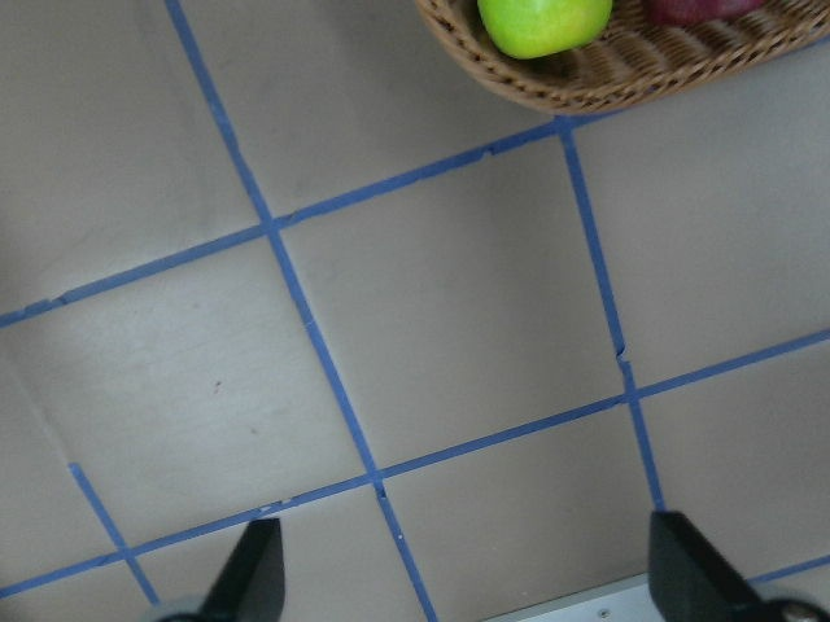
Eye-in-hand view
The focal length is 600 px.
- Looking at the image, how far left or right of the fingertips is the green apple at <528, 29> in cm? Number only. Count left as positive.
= -5.2
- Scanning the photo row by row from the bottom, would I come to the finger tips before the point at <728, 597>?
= no
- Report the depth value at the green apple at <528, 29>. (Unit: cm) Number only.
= 35.3
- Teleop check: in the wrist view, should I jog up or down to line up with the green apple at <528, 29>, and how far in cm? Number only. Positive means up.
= 20.0
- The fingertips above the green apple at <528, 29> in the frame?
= no
